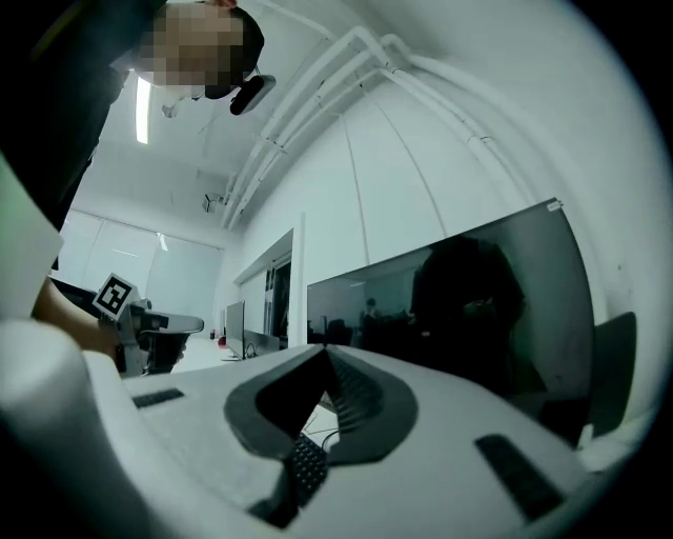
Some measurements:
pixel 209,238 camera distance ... 97 inches
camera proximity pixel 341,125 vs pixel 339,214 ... pixel 339,214
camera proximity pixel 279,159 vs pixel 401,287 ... pixel 401,287
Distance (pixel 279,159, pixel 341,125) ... 48 inches
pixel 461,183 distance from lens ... 16 inches
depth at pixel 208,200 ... 91 inches
